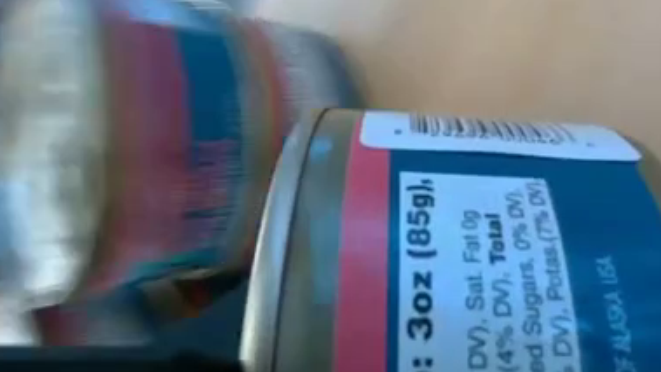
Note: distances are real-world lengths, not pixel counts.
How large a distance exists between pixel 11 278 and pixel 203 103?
3.14 inches

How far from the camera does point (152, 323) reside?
176 millimetres

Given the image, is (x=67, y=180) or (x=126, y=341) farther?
(x=126, y=341)

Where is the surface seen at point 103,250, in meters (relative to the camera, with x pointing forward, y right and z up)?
(0.135, -0.050, -0.014)

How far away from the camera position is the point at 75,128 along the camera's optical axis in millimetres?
141

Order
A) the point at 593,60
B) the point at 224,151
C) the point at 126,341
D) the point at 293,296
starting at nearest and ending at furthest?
1. the point at 293,296
2. the point at 593,60
3. the point at 224,151
4. the point at 126,341

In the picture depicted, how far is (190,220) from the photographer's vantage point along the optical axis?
14.4 cm

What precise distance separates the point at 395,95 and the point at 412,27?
0.021m

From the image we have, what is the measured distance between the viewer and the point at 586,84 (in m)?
0.123

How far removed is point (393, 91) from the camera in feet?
0.555

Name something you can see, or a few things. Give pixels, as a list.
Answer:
- red-and-blue labelled tin (517,301)

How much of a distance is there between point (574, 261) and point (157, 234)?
105mm

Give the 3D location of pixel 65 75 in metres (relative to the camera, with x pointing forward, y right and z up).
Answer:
(0.145, -0.064, 0.027)

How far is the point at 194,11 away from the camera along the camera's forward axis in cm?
15.2

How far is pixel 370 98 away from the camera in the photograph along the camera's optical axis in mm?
177

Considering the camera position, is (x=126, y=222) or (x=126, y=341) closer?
(x=126, y=222)

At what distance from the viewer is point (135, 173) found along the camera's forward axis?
130 millimetres
